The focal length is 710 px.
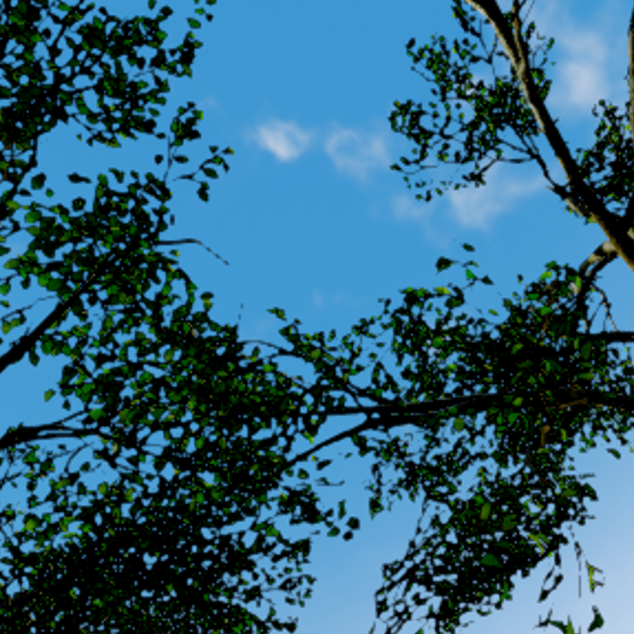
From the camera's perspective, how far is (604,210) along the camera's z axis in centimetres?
1155

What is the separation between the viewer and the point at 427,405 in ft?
28.4

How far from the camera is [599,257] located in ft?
49.4

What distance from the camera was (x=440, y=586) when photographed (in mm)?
6131

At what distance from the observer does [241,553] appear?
8369 mm

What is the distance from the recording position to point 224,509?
26.4ft

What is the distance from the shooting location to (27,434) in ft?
20.7

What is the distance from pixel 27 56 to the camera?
5.67m

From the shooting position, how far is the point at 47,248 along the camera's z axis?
702cm
